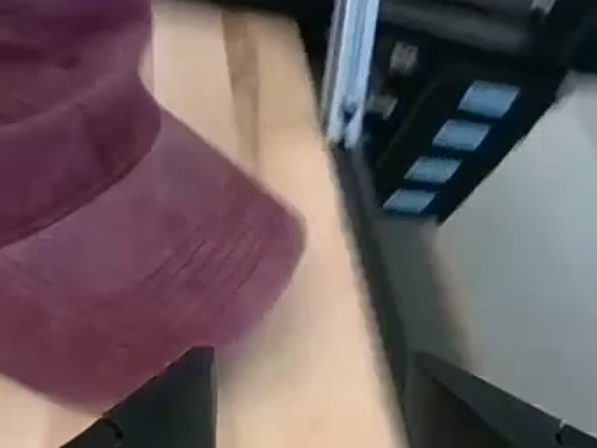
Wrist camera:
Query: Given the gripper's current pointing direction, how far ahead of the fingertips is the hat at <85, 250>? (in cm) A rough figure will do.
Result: 9 centimetres
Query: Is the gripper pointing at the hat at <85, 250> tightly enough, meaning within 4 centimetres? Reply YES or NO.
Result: NO
